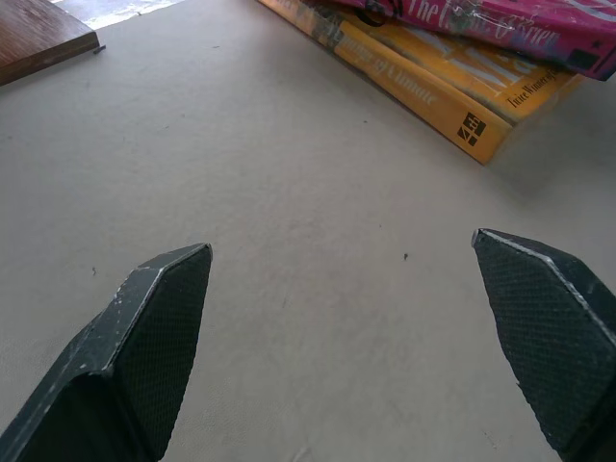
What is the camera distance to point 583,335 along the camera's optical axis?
6.1 centimetres

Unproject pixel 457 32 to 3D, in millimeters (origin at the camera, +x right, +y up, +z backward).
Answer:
(87, 118, -222)

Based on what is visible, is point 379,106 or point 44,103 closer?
point 44,103

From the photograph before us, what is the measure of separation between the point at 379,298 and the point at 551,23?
180 millimetres

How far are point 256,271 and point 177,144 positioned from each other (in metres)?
0.078

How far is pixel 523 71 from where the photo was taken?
0.217 m

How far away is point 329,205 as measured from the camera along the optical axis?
0.176 metres

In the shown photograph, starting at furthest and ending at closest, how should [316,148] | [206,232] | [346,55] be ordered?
[346,55]
[316,148]
[206,232]

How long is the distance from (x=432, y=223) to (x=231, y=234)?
92mm

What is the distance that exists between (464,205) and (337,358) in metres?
0.103

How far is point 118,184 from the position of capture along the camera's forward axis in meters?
0.164

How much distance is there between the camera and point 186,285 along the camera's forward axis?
0.274 feet

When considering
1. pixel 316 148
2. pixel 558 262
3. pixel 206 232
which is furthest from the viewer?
pixel 316 148

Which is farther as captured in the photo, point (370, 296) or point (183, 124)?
point (183, 124)

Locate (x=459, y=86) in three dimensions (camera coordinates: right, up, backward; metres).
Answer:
(0.080, 0.078, -0.202)

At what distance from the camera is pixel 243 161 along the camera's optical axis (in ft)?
0.599

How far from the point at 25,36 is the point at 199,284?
0.656 ft

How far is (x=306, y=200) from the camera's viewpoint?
0.575 ft

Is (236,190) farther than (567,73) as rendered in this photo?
No

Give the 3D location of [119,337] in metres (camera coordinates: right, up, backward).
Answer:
(-0.030, -0.017, -0.060)

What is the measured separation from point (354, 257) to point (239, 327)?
0.056 metres

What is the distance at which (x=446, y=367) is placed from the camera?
138mm

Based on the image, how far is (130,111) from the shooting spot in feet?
0.623
